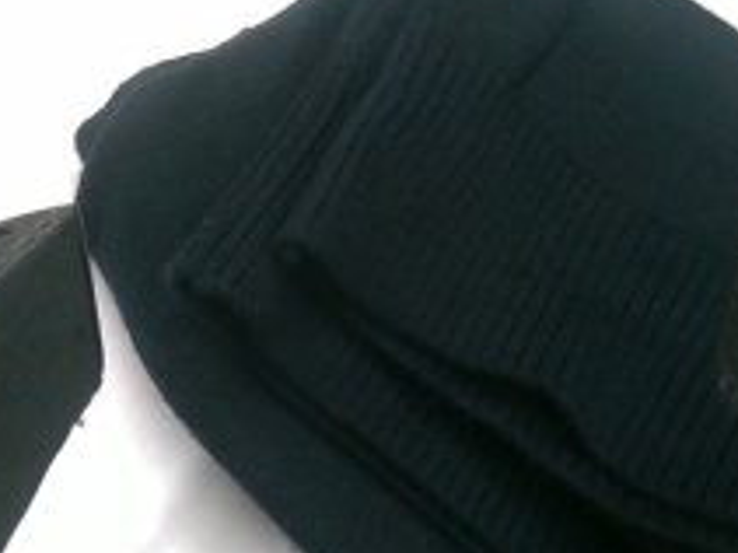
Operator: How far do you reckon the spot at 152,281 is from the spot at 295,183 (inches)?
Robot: My estimate is 1.4 inches.
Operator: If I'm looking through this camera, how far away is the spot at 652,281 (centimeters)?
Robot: It's about 16.3 centimeters away.
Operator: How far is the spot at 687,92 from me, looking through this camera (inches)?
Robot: 7.6 inches or so.
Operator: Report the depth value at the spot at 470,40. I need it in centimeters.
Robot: That's 17.8 centimeters.
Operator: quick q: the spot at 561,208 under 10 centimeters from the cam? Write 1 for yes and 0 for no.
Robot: 0
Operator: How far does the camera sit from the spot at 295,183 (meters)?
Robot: Estimated at 0.156 meters.
